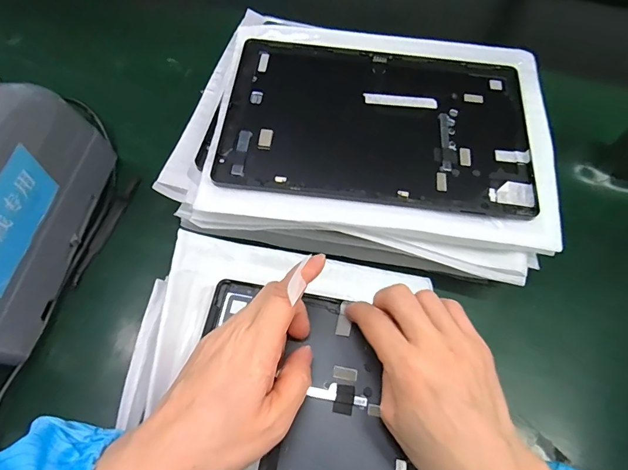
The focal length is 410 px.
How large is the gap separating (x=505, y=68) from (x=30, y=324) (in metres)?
0.441

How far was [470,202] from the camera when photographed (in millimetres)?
307

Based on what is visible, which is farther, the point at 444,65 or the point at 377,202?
the point at 444,65

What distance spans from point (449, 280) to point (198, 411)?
225mm

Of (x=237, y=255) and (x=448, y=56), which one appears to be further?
(x=448, y=56)

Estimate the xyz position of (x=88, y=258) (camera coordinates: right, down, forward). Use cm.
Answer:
(-19.1, 2.0, 34.4)

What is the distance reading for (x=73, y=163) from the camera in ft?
1.052

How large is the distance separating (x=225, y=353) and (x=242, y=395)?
1.01 inches

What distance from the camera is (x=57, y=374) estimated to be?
1.028ft

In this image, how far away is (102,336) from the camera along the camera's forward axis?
33.8cm

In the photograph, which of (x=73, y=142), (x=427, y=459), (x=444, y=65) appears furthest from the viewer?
(x=444, y=65)

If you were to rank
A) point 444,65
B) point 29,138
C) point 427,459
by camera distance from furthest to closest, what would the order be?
point 444,65 > point 29,138 > point 427,459

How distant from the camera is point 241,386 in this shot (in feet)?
0.717

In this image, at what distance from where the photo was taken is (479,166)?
32.2cm

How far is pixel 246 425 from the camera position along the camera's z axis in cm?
21.5

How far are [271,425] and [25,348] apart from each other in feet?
0.653

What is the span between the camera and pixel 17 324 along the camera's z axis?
28.2 centimetres

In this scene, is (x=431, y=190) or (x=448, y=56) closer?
(x=431, y=190)

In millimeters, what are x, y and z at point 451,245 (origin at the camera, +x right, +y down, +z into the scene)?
(102, 8, 301)

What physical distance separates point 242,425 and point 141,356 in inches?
4.39

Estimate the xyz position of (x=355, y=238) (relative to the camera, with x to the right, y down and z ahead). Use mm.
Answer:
(32, 2, 310)

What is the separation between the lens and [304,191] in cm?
30.7

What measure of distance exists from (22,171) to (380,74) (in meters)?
0.287
